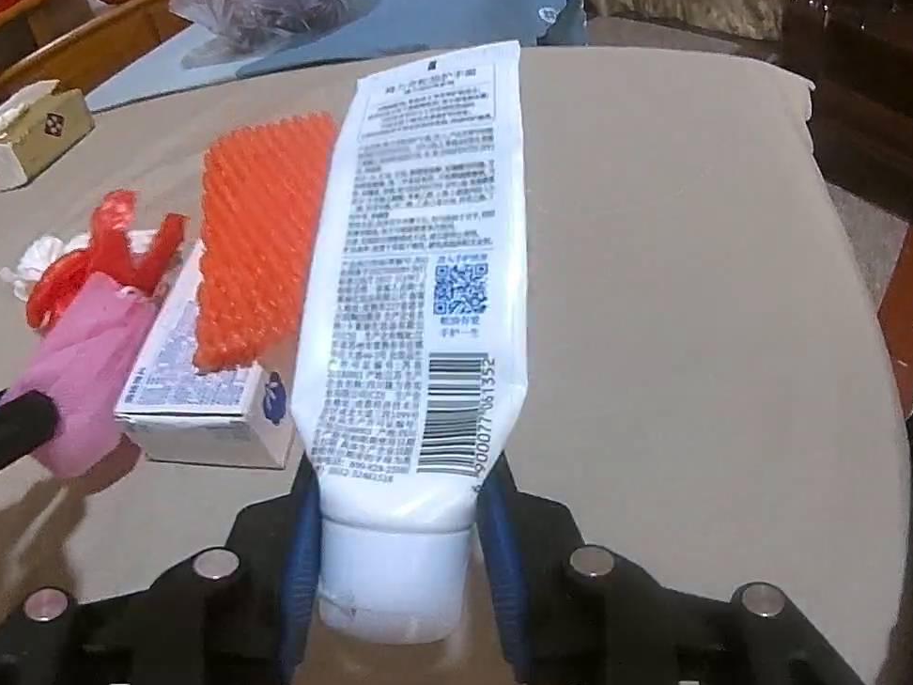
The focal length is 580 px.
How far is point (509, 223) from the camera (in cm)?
11.2
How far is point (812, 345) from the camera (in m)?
0.170
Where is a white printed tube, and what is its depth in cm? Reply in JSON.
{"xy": [421, 268], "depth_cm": 11.5}
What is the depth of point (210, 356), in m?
0.182
